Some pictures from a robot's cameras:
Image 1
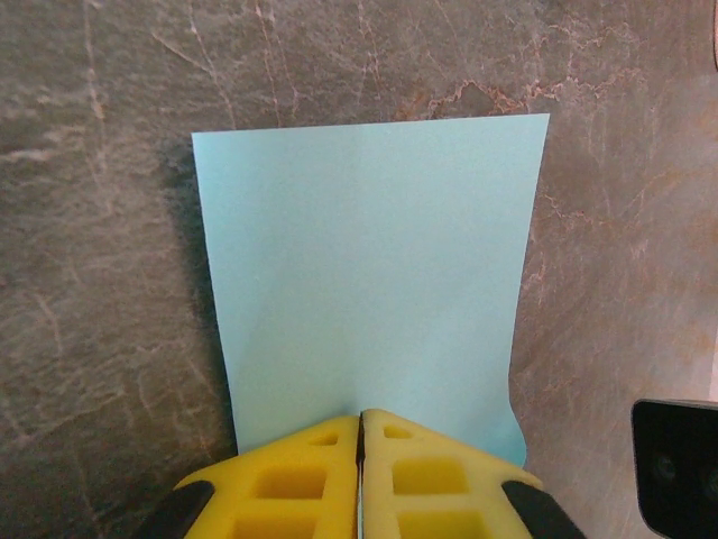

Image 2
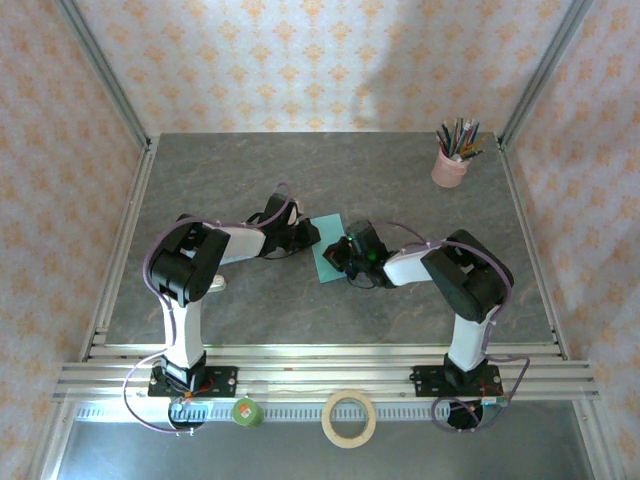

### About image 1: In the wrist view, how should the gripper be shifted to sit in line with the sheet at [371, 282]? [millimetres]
2 mm to the right, 28 mm up

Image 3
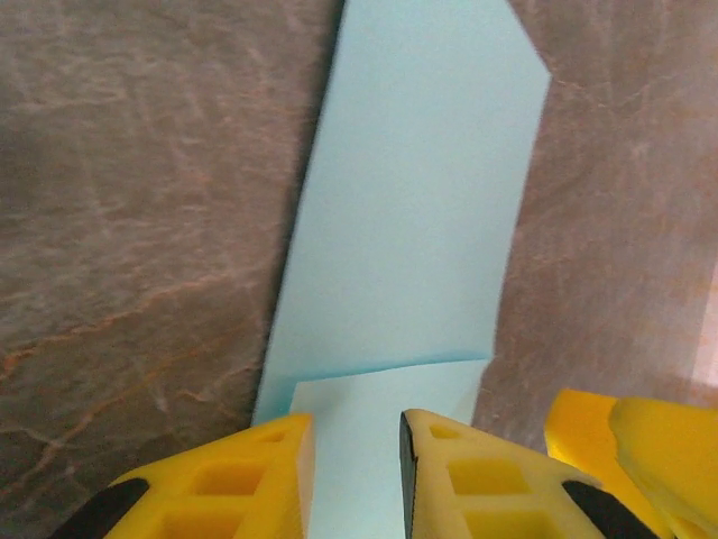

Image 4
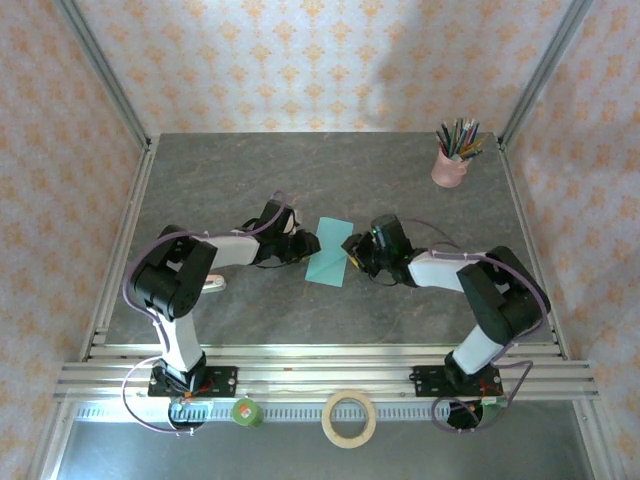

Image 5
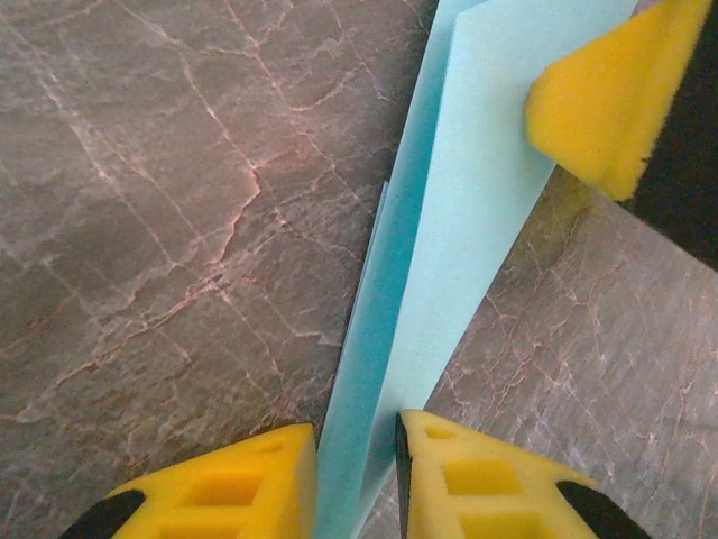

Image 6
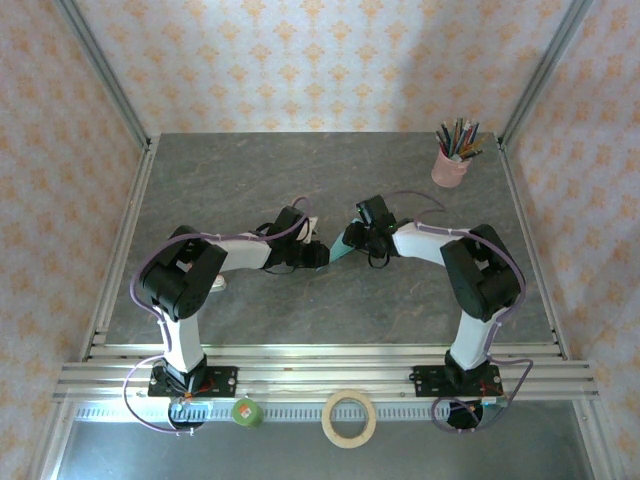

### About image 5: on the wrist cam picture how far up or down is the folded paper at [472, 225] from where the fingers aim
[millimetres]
35 mm up

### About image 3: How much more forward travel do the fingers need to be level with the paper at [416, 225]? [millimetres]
46 mm

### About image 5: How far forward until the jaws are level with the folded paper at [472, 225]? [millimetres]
34 mm

